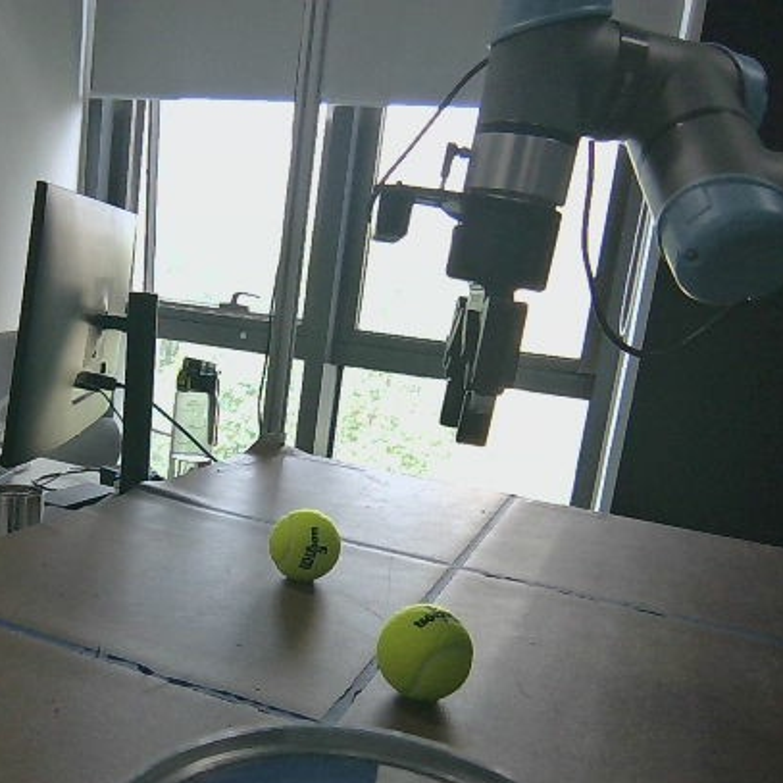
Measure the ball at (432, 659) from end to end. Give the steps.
True size ≈ 6.5 cm
Endpoints: (391, 618), (459, 686)
Apparent size = √((459 - 391)² + (686 - 618)²) = 96 px
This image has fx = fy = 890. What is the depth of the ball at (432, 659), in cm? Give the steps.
Depth = focal length × true size / apparent size = 890 × 6.5 / 96 = 60.3 cm
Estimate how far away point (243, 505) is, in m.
1.093
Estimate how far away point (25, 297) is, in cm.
96.4
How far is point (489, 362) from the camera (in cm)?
59.9
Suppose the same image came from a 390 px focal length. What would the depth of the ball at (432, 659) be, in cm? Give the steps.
Depth = focal length × true size / apparent size = 390 × 6.5 / 96 = 26.4 cm
